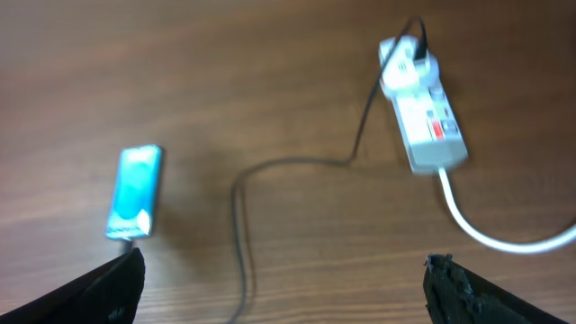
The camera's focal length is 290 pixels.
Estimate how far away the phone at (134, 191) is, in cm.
45.4
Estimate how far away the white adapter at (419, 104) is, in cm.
37.4
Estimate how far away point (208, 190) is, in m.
0.421
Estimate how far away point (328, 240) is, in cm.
35.6
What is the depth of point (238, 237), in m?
0.382
